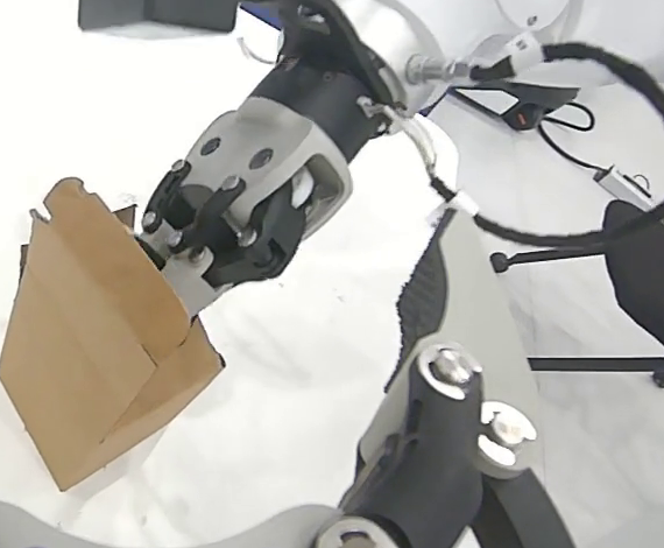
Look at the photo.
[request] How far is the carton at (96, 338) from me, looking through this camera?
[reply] 0.207 m
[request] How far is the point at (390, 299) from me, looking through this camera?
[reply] 0.528 m
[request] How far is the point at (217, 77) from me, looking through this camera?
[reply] 0.587 m
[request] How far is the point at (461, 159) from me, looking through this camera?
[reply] 2.282 m
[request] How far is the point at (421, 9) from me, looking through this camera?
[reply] 0.243 m
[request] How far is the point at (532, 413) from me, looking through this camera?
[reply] 0.098 m
